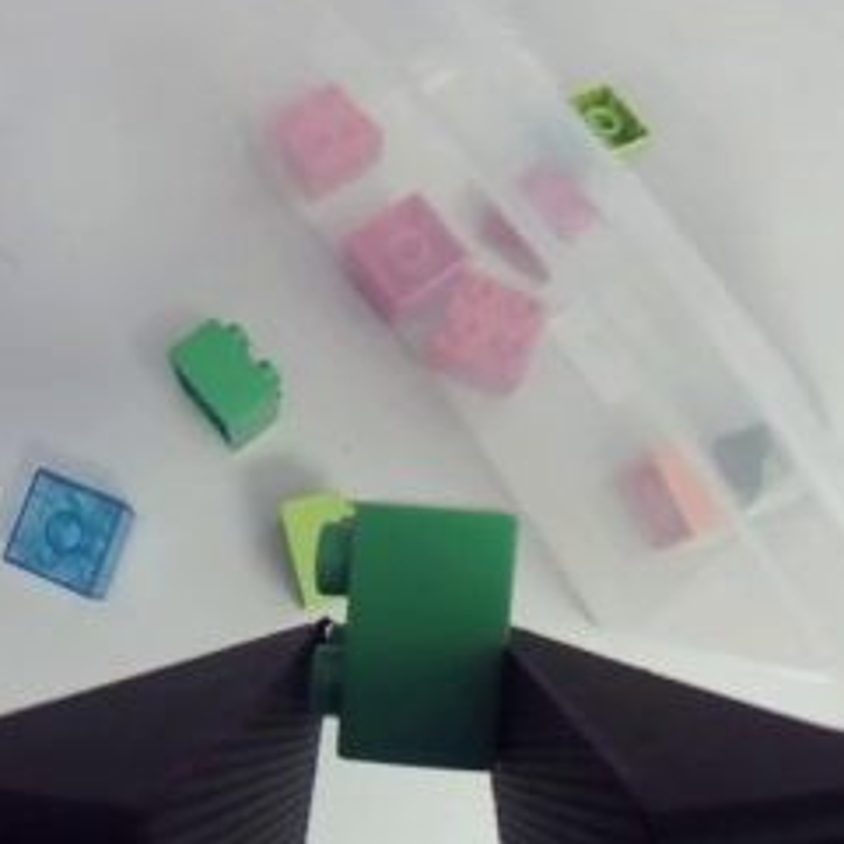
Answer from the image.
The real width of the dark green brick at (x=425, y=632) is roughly 2.0 cm.
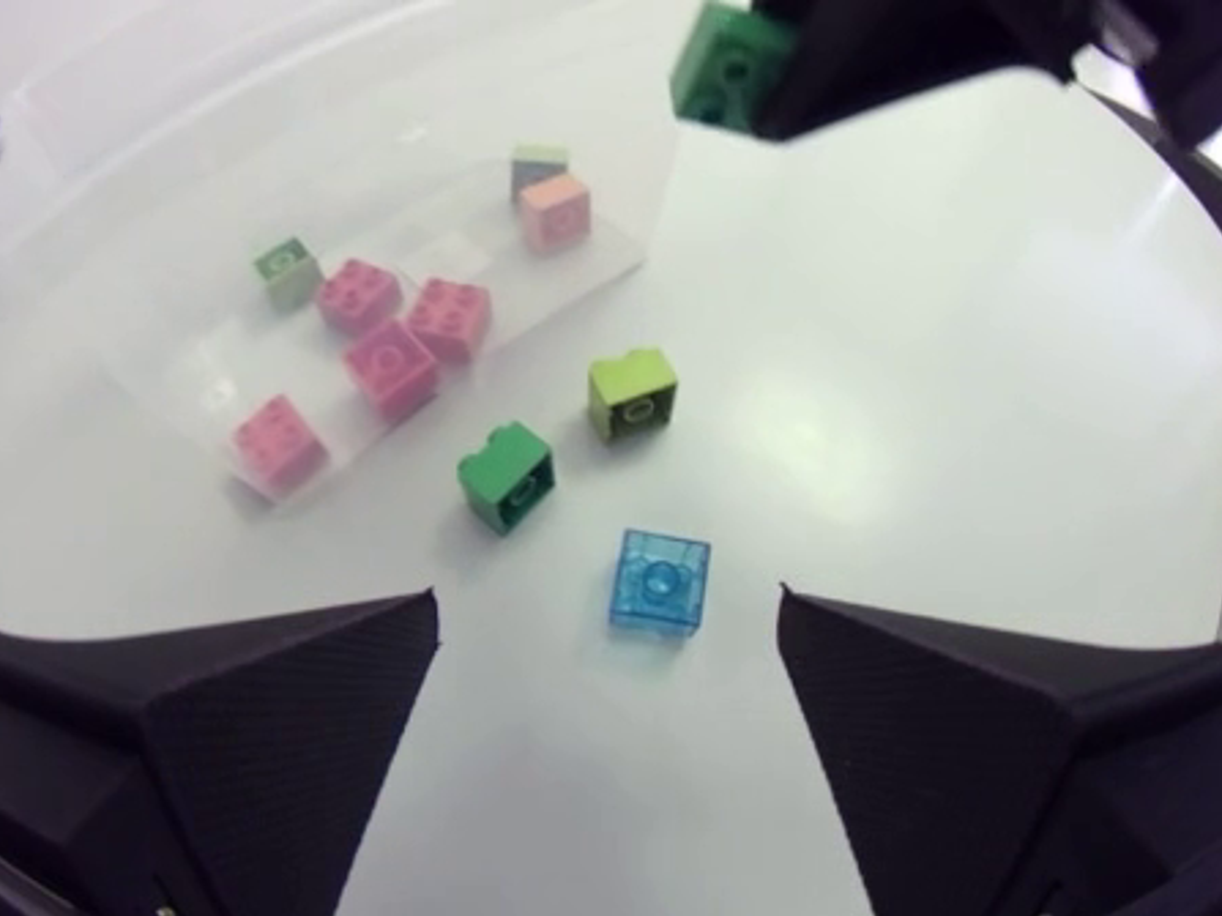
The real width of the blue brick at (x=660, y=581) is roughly 3.3 cm.
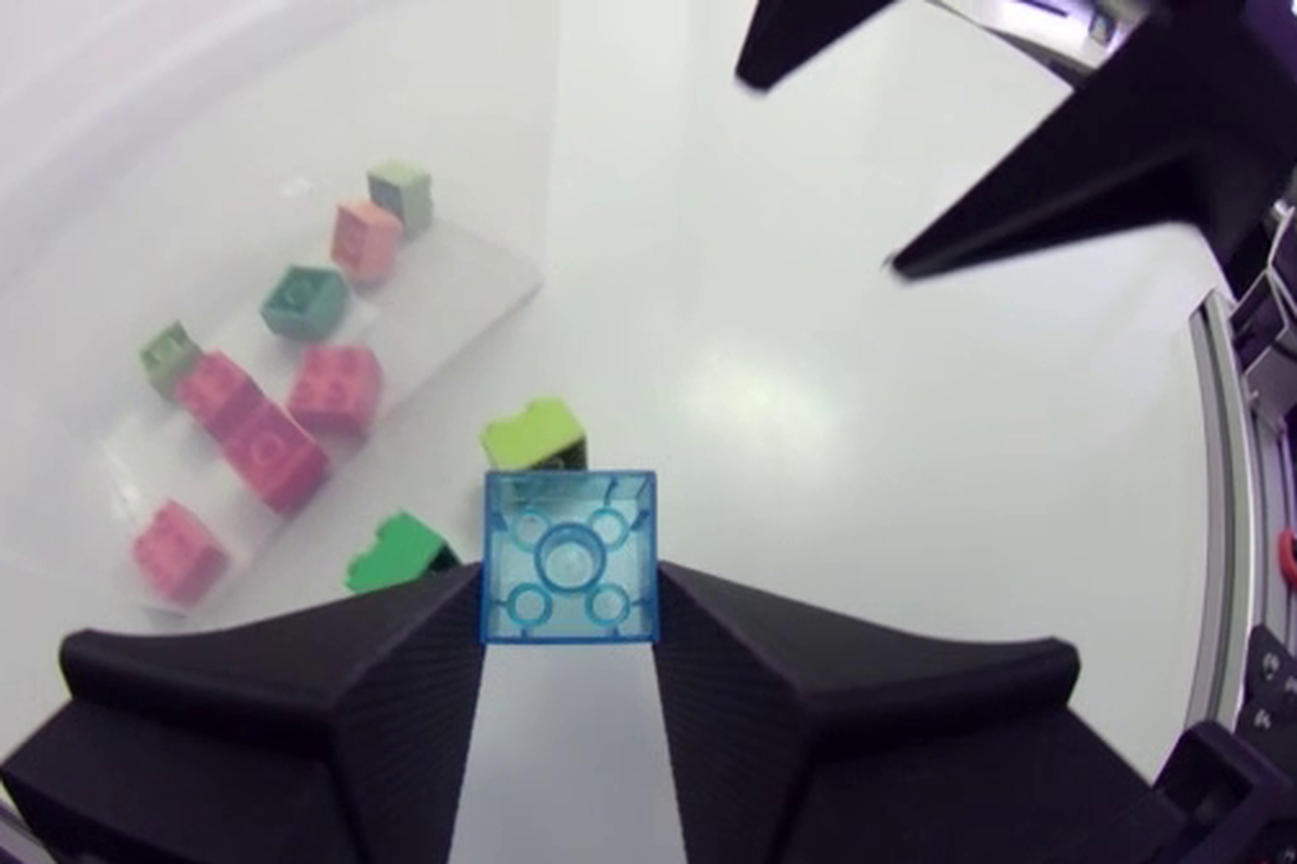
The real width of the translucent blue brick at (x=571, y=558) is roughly 3.2 cm.
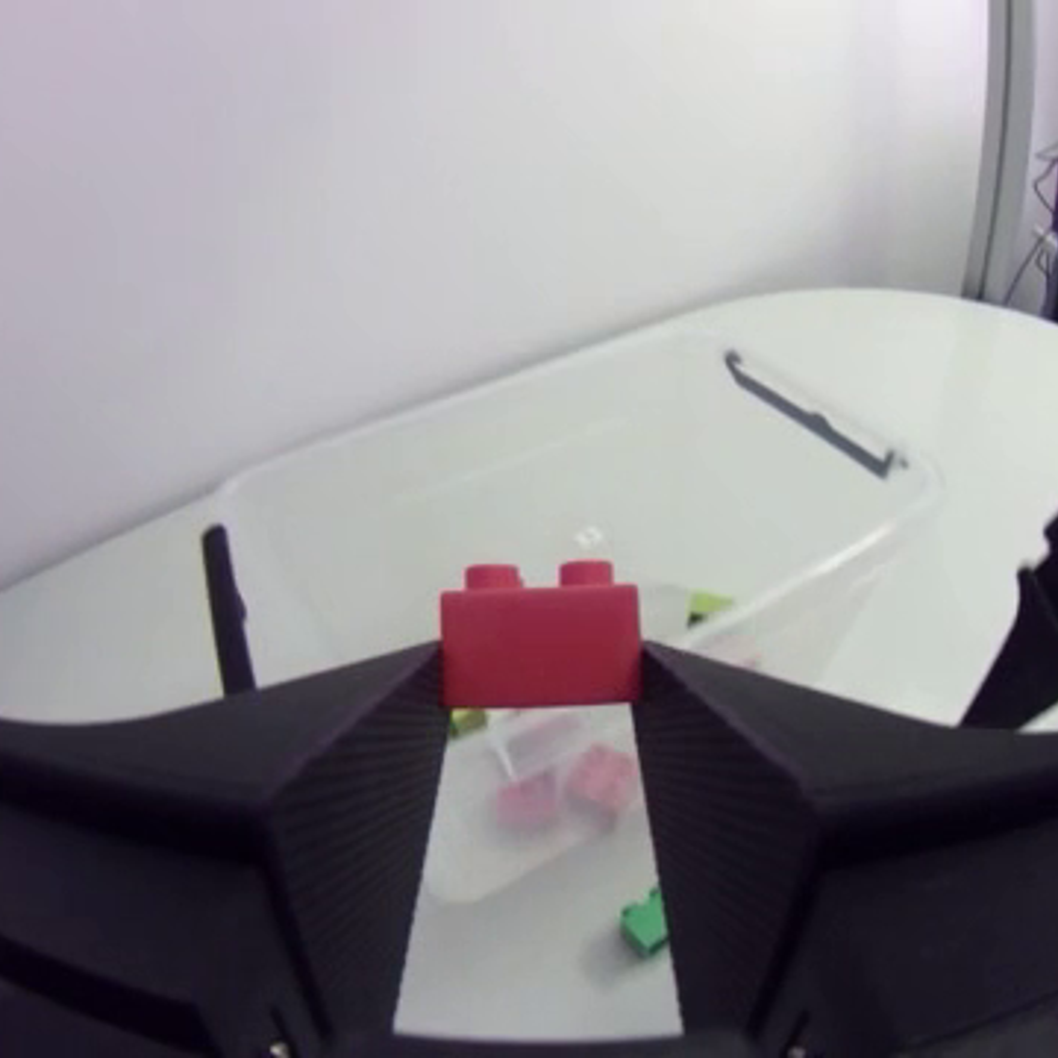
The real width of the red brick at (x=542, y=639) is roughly 1.9 cm.
